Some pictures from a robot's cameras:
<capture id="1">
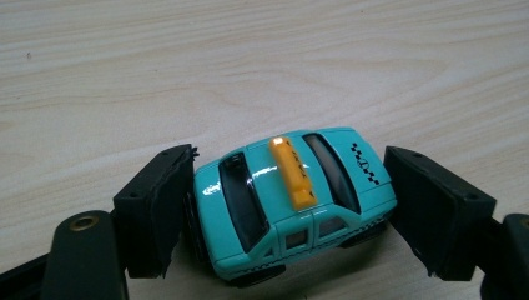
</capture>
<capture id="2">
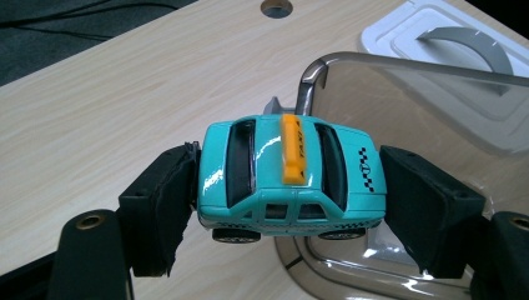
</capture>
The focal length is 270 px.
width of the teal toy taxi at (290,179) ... 3.8cm
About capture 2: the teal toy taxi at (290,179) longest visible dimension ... 5.9cm
